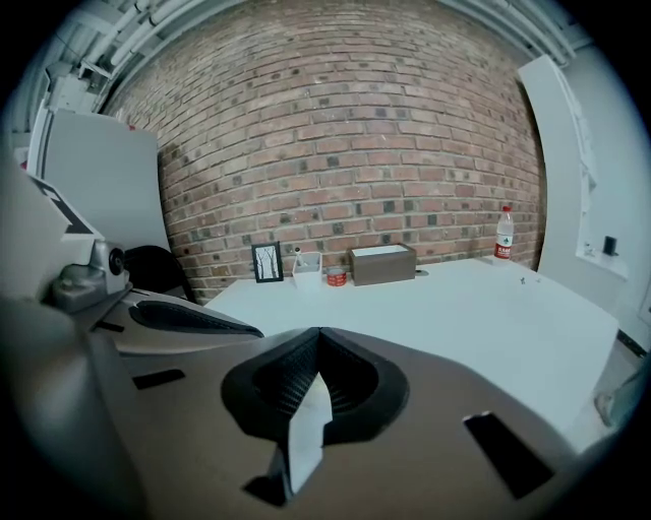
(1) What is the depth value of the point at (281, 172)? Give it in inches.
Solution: 19in
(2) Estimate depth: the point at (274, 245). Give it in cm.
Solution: 56cm
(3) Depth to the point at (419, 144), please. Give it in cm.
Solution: 43cm
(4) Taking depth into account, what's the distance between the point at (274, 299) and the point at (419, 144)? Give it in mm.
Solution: 734mm
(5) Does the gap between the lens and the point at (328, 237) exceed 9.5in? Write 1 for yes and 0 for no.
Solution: 1
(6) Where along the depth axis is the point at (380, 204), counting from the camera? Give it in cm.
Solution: 51cm
